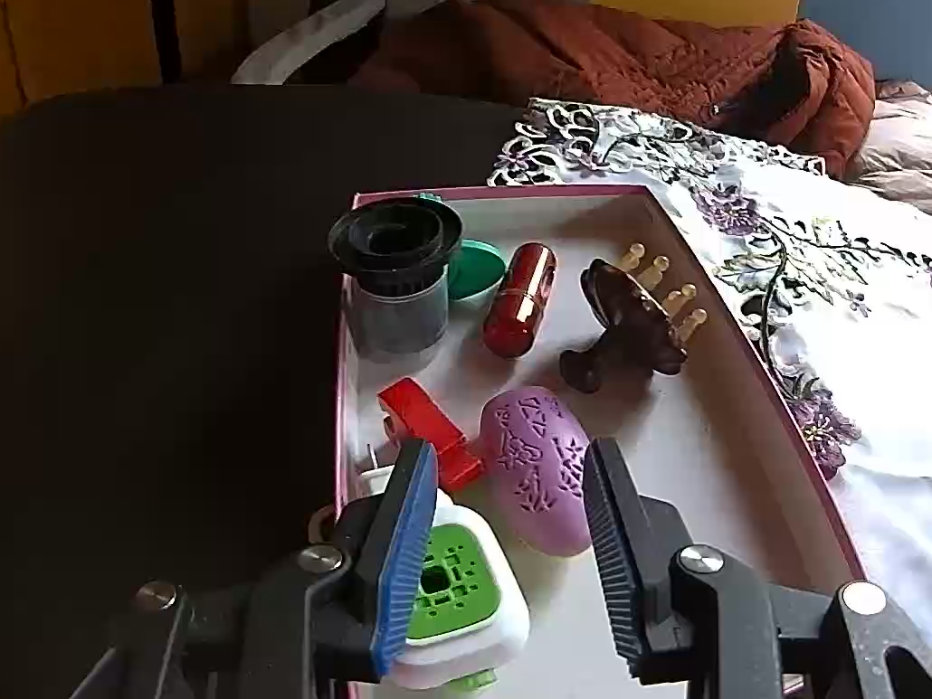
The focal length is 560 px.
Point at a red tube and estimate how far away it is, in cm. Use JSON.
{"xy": [519, 298], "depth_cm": 27.3}
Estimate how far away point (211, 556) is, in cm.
18.6
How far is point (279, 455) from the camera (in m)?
0.226
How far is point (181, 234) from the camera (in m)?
0.331
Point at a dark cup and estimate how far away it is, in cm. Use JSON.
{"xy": [395, 280], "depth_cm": 23.0}
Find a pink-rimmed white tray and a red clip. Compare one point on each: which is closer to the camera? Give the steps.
Pink-rimmed white tray: pixel (703, 443), depth ≈ 24.4 cm
Red clip: pixel (432, 420), depth ≈ 20.8 cm
Compare the depths: 20.8 < 24.4
Answer: red clip
